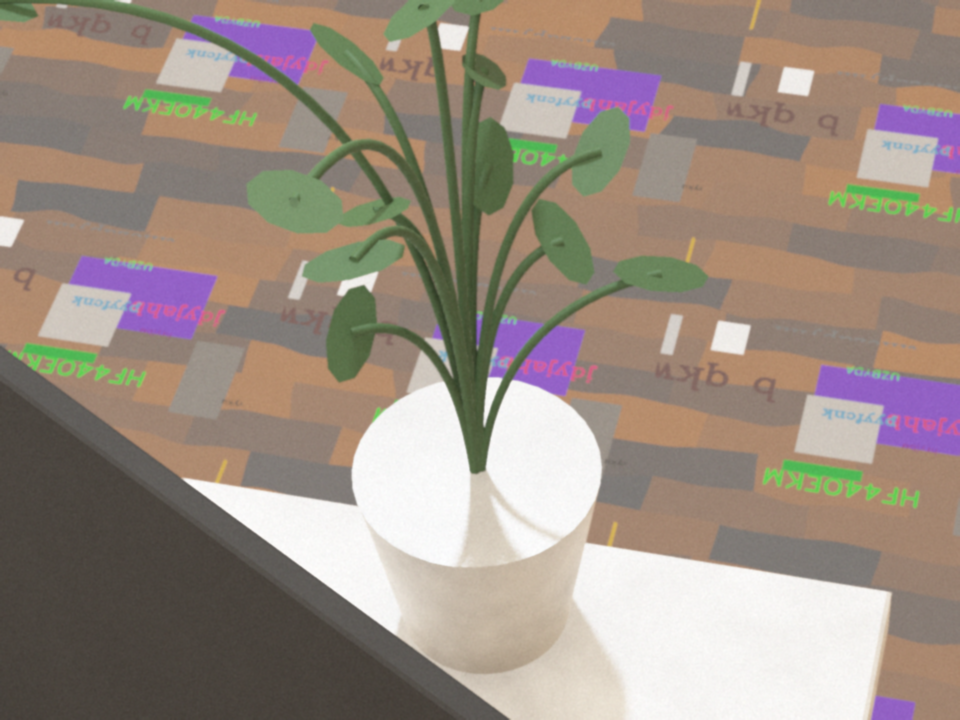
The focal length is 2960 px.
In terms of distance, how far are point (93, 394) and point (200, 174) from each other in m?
0.283

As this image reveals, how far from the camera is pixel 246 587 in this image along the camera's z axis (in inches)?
27.83

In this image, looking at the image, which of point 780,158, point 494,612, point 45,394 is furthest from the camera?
point 780,158

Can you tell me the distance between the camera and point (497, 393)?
3.923 ft

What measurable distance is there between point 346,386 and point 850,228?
48.3 cm

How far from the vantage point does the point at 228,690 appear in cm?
75.4

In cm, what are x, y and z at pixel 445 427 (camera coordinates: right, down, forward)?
(-1.5, 2.8, 124.5)

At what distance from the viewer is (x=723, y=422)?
2.521m

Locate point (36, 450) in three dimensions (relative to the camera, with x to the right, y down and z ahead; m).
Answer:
(-0.113, 0.023, 0.752)

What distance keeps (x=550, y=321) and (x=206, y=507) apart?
475mm

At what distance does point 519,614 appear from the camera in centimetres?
123.3

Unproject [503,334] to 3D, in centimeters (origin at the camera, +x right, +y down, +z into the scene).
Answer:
(2.1, -2.2, 260.2)

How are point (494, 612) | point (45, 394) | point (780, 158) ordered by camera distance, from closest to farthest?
1. point (45, 394)
2. point (494, 612)
3. point (780, 158)

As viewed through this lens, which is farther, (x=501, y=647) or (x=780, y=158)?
(x=780, y=158)

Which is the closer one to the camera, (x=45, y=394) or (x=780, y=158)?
(x=45, y=394)

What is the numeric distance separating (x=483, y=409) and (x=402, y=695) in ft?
1.720

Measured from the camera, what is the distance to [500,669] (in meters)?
1.270

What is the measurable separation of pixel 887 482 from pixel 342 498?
45.6 cm

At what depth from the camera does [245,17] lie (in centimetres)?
290.6

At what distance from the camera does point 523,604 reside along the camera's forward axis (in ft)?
4.027

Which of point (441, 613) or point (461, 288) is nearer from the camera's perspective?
point (461, 288)

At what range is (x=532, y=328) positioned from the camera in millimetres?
2605

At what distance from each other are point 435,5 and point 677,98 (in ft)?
5.872
